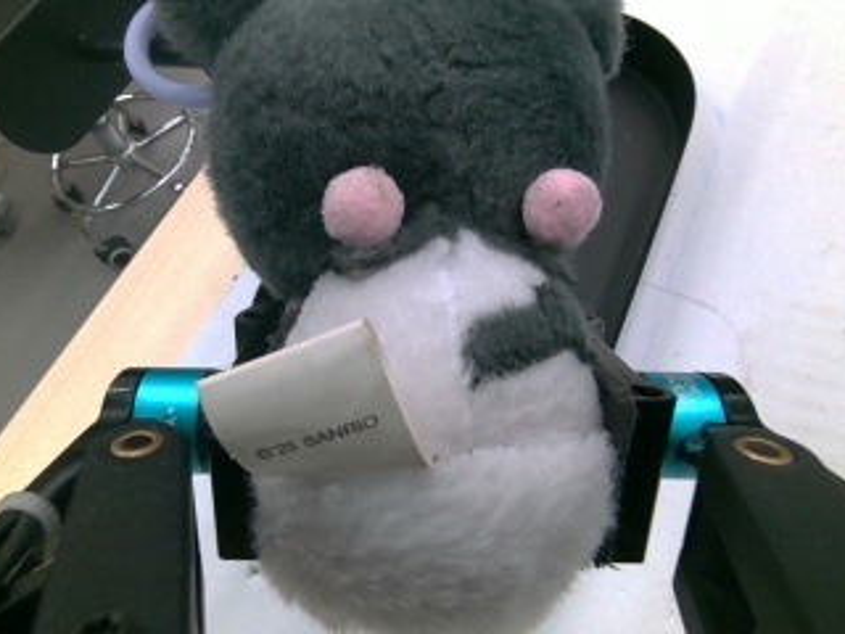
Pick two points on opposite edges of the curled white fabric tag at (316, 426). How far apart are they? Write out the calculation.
Real size ≈ 1.4 cm
Endpoints: (287, 350), (335, 476)
Size in pixels = √((335 − 287)² + (476 − 350)²) = 135 px
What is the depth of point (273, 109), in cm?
6.7
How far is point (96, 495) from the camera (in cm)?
6.0
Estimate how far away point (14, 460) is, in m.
0.31
